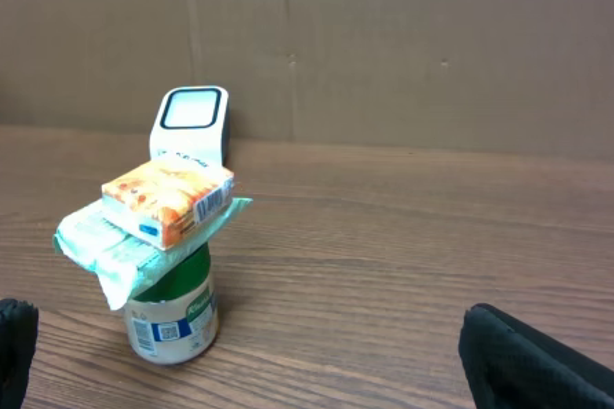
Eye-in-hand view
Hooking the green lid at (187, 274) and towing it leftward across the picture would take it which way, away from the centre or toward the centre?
away from the centre

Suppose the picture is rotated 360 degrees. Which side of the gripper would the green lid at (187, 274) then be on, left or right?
left

